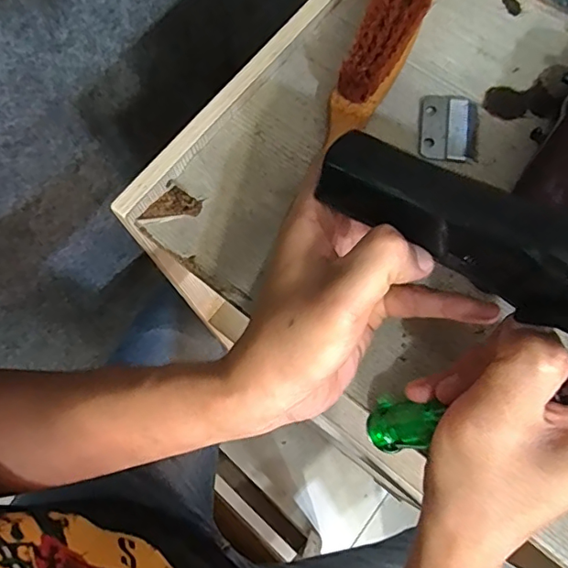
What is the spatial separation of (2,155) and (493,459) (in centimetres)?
52.3

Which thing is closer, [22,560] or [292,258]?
[292,258]

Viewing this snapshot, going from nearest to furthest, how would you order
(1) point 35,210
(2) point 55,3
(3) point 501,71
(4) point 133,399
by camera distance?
(4) point 133,399 < (3) point 501,71 < (2) point 55,3 < (1) point 35,210

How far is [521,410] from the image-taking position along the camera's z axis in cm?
19.5

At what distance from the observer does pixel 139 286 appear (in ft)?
3.126

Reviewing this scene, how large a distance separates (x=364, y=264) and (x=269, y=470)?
1.013m

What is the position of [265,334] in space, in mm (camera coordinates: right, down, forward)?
(-9, 24, 241)

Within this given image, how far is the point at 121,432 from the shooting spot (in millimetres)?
290

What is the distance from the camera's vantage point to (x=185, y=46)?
64.2 cm

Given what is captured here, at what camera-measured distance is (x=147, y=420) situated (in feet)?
0.915

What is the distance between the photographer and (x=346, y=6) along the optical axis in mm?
373

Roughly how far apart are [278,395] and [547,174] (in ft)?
0.625

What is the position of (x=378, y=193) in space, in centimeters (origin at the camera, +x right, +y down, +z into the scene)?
(4.5, -4.3, 24.8)

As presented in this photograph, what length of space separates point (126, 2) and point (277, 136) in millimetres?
315

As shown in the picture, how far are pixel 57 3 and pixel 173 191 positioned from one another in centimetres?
26.6

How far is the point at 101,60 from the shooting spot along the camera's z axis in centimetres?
55.3

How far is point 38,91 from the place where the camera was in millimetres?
510

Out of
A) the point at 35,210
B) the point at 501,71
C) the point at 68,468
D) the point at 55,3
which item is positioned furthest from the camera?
the point at 35,210

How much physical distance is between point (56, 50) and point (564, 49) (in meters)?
0.440

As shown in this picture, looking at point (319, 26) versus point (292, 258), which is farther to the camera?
point (319, 26)

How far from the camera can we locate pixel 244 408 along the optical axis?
0.816 feet

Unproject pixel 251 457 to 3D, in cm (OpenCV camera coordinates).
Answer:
(-7.1, 38.1, 113.8)

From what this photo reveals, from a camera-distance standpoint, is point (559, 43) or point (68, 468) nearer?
point (68, 468)
